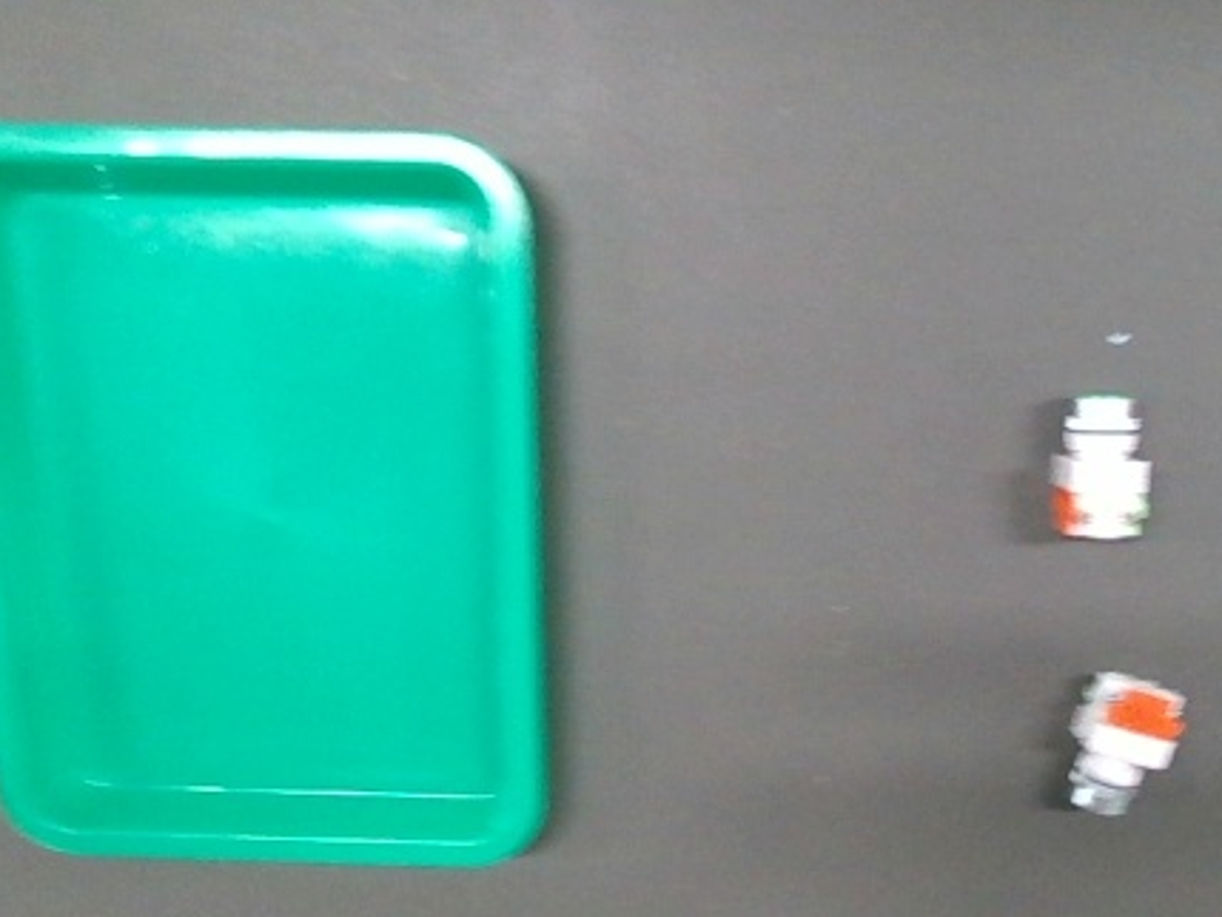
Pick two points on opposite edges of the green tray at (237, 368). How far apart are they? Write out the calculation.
Actual size: about 33.2 cm
Opposite edges: (215, 130), (231, 859)
Apparent size = sqrt((231 - 215)^2 + (859 - 130)^2) = 729 px
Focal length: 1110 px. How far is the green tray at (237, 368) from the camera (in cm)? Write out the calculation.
Depth = focal length * actual size / apparent size = 1110 * 33.2 / 729 = 50.6 cm
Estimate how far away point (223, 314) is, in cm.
49.7
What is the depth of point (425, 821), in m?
0.539
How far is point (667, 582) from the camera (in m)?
0.524
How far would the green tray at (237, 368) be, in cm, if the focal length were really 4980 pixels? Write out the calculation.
Depth = focal length * actual size / apparent size = 4980 * 33.2 / 729 = 226.8 cm
